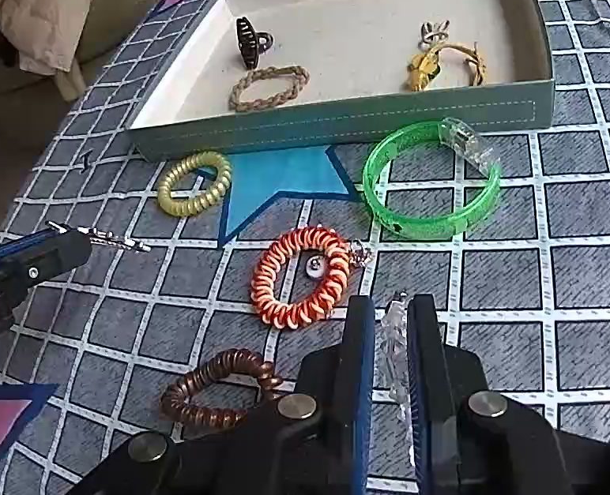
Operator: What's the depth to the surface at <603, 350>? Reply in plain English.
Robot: The distance from the camera to the surface at <603, 350> is 17.7 cm.
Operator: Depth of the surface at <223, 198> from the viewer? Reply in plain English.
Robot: Seen from the camera, the surface at <223, 198> lies at a depth of 31.2 cm.
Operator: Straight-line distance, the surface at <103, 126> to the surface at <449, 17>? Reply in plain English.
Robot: distance from the surface at <103, 126> to the surface at <449, 17> is roughly 33.2 cm
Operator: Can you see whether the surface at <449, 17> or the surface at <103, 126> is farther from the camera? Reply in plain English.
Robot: Of the surface at <449, 17> and the surface at <103, 126>, the more remote from the camera is the surface at <103, 126>.
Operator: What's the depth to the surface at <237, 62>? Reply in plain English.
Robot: The estimated depth of the surface at <237, 62> from the camera is 39.8 cm.
